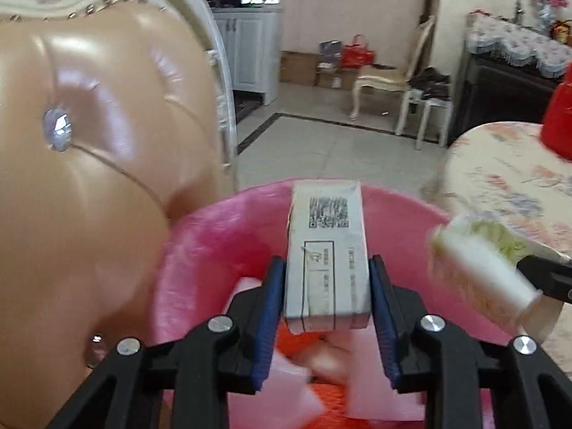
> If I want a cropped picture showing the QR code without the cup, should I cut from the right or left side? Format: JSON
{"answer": "right"}
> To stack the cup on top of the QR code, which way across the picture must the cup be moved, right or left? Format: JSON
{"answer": "left"}
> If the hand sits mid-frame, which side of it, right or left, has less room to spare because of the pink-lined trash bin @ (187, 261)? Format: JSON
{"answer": "left"}
